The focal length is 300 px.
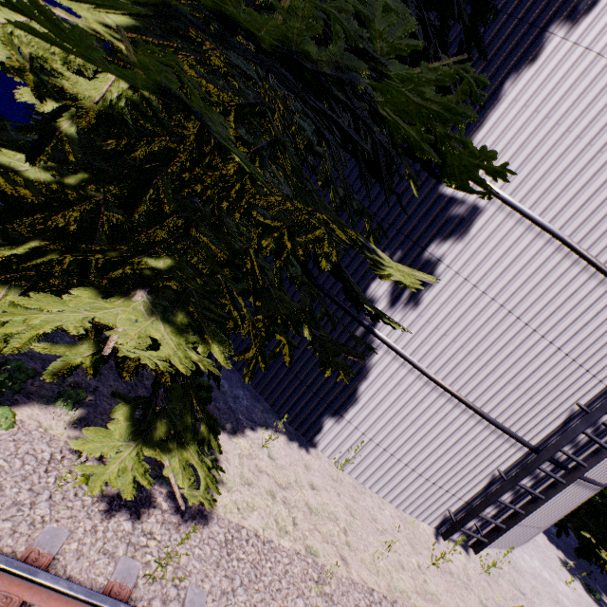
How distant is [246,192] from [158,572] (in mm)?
4196

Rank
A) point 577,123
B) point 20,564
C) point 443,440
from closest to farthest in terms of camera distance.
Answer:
1. point 20,564
2. point 577,123
3. point 443,440

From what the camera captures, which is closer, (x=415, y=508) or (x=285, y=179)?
(x=285, y=179)

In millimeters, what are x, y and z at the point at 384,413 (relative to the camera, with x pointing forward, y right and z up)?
(6047, 1616, -2201)

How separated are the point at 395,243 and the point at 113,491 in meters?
5.53

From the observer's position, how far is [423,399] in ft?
19.2

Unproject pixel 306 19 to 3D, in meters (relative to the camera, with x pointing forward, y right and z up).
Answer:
(1.87, 0.02, 1.75)

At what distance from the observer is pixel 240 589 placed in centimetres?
347

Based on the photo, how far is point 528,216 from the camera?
16.1 ft

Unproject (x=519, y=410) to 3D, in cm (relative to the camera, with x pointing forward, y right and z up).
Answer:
(570, 405, -201)

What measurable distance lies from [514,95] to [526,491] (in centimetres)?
770

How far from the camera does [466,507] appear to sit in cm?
655

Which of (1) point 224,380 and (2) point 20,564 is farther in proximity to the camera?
(1) point 224,380

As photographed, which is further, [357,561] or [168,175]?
[357,561]

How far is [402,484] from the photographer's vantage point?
6371mm

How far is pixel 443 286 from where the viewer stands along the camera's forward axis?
5.42 metres

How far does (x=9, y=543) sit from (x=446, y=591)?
262 inches

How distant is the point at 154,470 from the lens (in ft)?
13.5

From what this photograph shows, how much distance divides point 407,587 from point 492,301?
16.5 feet

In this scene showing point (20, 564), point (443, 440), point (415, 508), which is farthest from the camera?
point (415, 508)

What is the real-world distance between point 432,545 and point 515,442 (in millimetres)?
2739

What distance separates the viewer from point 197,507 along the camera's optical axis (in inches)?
159

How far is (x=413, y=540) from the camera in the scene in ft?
19.8
